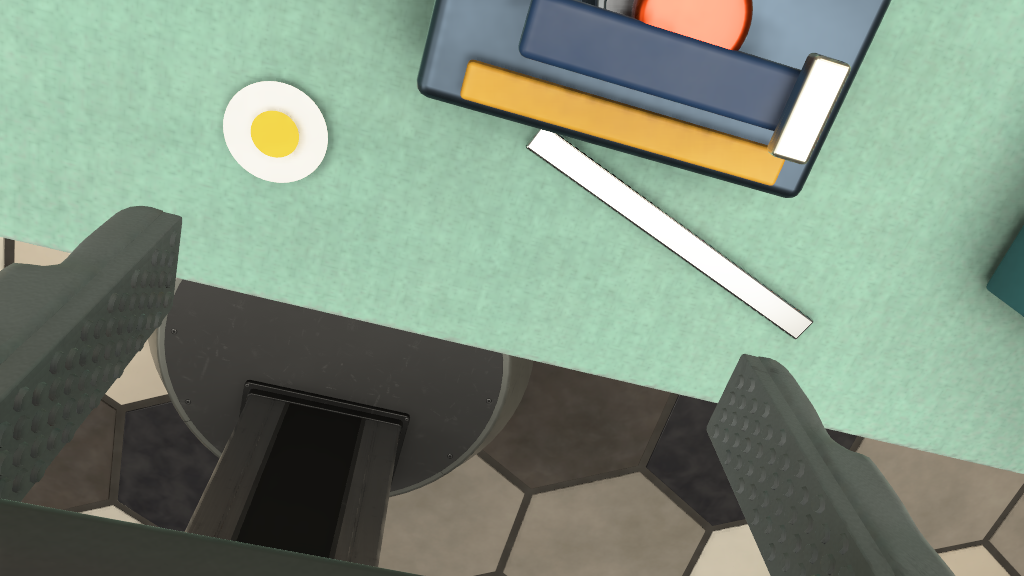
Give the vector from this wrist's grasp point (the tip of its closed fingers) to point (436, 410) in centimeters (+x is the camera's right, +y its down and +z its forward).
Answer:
(-9.8, 16.6, 93.6)

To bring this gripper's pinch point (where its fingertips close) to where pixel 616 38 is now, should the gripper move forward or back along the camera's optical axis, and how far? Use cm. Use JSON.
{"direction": "forward", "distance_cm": 10.2}

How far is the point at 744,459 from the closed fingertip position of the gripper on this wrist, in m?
0.06

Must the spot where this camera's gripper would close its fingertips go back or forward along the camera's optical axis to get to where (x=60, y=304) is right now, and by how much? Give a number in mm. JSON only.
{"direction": "back", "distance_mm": 48}

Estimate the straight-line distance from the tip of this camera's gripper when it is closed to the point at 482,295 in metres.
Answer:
0.28

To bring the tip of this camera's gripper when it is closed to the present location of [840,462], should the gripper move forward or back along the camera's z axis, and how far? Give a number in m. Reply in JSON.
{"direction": "back", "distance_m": 0.027}

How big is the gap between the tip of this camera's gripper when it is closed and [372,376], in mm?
933

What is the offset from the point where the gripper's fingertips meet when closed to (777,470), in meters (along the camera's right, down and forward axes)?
(0.055, 0.023, -0.019)

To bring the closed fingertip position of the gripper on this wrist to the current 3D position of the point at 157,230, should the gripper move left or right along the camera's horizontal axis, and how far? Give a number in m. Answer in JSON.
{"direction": "left", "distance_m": 0.052}

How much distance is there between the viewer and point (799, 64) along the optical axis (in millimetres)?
306

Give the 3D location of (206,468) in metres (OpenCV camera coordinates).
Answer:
(-0.570, 0.337, 1.428)

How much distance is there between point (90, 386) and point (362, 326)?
923 millimetres

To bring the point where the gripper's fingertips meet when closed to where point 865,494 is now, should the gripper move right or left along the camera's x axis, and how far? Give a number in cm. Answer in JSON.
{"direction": "right", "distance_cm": 6.4}

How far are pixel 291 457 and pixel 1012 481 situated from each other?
1393 millimetres

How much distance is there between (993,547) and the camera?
5.239 feet

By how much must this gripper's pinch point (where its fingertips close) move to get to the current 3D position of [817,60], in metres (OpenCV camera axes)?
(0.110, -0.083, 0.100)

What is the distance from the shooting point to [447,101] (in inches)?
12.19

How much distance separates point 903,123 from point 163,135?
0.38 metres

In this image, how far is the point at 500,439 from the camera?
4.671ft

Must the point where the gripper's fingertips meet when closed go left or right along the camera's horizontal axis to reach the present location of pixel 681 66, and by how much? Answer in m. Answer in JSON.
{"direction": "right", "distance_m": 0.067}
